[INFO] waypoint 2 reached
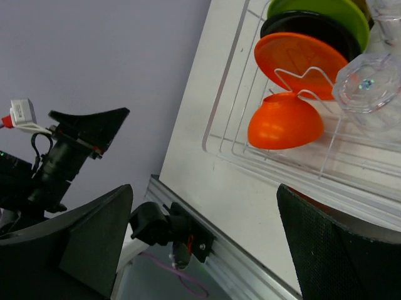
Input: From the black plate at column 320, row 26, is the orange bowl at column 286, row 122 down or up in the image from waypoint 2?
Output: Down.
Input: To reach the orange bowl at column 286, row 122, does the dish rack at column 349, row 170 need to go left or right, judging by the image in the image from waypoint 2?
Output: Left.
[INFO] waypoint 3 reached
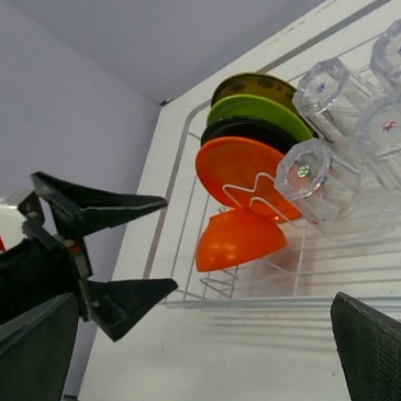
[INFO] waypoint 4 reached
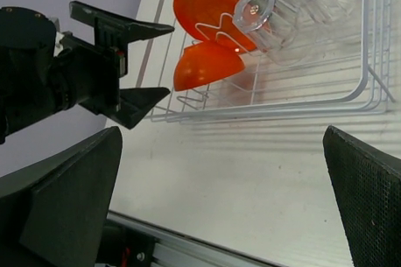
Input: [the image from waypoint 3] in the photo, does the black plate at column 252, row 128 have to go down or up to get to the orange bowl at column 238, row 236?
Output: Down.
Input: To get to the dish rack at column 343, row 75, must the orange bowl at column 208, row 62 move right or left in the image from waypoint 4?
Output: Right.
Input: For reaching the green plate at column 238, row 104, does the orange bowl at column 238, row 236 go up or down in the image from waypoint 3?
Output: Up.
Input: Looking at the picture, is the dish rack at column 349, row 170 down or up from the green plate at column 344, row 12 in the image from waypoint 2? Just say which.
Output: Down.
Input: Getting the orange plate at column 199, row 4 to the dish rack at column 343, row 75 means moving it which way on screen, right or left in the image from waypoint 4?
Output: Right.
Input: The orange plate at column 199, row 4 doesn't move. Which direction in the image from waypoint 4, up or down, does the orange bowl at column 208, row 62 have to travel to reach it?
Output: Up.
